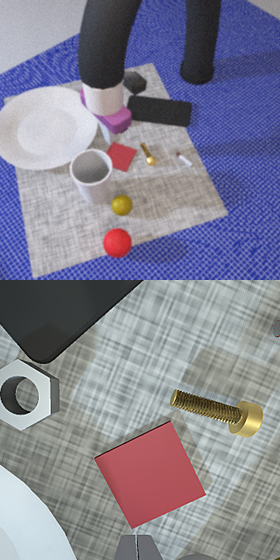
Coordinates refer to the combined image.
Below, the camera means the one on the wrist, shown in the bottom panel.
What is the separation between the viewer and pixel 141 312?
0.158m

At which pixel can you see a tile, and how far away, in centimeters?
(150,475), 16.8 centimeters

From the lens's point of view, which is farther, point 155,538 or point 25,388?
point 155,538

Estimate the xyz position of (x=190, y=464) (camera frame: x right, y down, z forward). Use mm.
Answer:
(36, 32, 169)

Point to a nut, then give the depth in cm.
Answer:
[7, 394], 14.8 cm

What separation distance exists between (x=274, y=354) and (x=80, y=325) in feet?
0.434

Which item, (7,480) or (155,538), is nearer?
(7,480)

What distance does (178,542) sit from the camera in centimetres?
18.1

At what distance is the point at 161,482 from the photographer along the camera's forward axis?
0.169 m

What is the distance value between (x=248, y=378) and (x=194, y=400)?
4.7 cm

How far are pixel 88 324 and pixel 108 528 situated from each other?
0.149 metres

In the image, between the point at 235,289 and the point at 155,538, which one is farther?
the point at 155,538

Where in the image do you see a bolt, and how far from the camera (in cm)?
(238, 418), 15.4 cm

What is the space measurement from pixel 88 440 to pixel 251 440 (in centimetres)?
11.9

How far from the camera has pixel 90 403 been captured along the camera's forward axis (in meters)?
0.163

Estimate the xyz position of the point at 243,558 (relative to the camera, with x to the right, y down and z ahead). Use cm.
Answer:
(8.1, 10.9, 18.6)

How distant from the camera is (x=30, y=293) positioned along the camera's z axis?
0.473 feet

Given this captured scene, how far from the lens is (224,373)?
16.6 cm

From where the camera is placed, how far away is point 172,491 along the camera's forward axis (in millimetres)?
170

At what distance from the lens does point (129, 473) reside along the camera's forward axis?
0.547 ft
